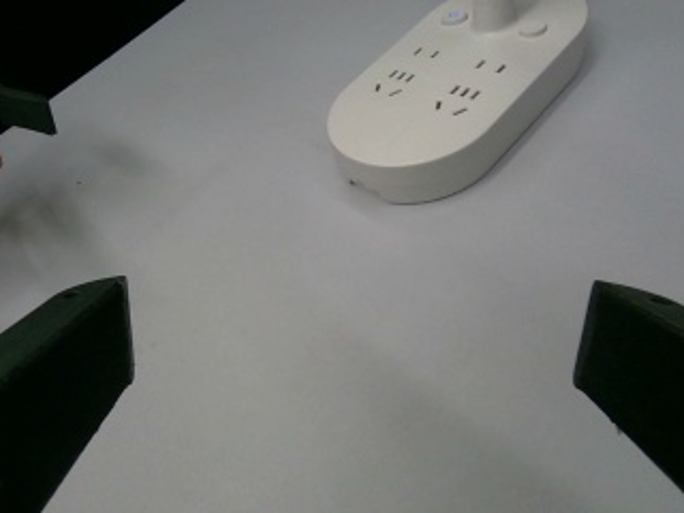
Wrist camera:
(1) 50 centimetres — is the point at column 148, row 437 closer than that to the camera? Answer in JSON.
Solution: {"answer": true}
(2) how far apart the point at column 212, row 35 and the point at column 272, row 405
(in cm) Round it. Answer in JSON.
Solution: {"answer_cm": 39}
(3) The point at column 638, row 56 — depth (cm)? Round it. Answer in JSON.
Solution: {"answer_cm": 28}
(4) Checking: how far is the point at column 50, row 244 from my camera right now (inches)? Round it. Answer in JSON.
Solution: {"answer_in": 13}
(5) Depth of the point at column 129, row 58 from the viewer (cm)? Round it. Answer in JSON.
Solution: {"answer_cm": 49}
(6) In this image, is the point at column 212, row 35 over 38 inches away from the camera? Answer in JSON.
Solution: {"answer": false}
